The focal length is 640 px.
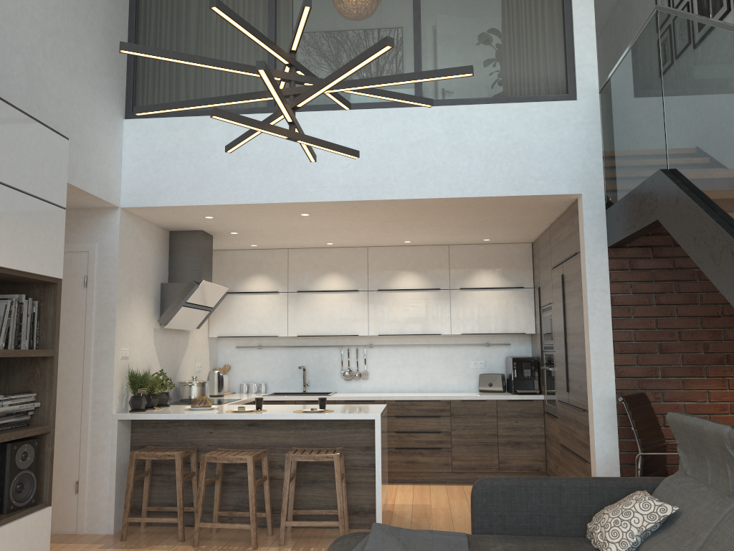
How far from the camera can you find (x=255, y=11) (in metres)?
5.01

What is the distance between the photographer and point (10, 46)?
359 cm

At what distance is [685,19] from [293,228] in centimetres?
351

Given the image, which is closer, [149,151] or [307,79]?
[307,79]

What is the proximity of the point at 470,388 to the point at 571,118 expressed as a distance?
127 inches

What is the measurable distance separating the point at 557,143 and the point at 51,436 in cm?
377

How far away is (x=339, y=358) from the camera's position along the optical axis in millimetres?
6982

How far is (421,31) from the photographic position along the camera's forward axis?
4.87 metres

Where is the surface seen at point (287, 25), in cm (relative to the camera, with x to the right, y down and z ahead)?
(-63, -195, 497)

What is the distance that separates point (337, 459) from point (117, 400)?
1.76 m

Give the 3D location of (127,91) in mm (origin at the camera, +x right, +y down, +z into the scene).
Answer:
(-1884, -1445, 4995)

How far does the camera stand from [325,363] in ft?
22.9

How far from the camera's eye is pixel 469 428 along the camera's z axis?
621cm

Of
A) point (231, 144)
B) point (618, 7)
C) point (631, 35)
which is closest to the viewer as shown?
point (231, 144)

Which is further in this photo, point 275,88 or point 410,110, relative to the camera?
point 410,110

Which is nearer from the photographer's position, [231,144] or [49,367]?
[231,144]

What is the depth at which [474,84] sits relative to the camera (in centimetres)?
479

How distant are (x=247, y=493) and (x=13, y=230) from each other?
264 cm

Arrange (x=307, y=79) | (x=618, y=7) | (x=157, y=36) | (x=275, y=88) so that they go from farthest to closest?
(x=618, y=7) > (x=157, y=36) > (x=307, y=79) > (x=275, y=88)

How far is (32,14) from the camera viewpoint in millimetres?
3802

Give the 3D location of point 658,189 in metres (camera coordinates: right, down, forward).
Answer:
(1.62, -0.48, 3.54)

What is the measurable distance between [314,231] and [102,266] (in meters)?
1.89

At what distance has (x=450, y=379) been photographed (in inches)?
270
